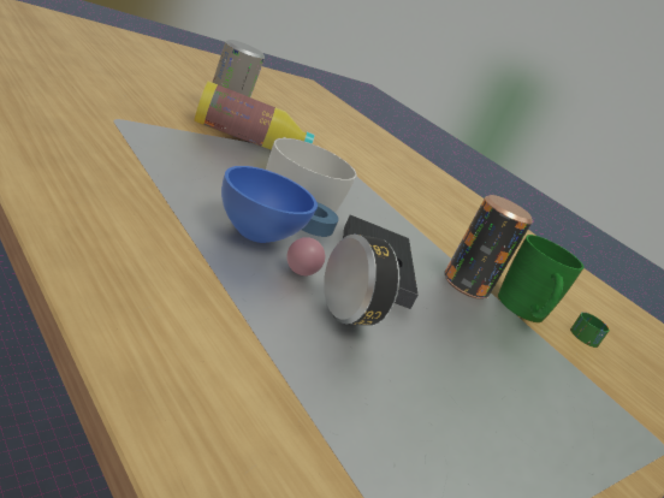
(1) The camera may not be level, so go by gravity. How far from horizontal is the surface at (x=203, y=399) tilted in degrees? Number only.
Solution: 0
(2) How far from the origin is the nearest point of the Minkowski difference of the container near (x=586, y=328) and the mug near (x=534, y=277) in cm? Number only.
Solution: 3.7
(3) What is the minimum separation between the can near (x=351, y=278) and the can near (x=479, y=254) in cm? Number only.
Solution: 18.7
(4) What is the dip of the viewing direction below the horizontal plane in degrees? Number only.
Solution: 24
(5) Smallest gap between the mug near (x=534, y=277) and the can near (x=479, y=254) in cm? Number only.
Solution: 1.0
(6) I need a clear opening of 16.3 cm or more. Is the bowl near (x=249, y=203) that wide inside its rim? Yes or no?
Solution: No.
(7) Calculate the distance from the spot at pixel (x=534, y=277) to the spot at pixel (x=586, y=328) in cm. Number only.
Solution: 11.0
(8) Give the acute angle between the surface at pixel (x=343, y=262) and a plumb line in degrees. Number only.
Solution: 0
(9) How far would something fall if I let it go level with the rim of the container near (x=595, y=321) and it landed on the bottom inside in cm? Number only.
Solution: 2.5
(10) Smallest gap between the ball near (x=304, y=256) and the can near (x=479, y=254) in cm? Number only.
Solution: 20.3
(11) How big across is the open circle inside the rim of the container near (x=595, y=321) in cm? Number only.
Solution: 3.9
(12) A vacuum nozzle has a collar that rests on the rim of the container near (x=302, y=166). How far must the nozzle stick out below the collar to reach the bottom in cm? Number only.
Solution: 5.2
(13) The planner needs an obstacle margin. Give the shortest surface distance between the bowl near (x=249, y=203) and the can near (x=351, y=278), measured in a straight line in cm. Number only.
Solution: 5.3
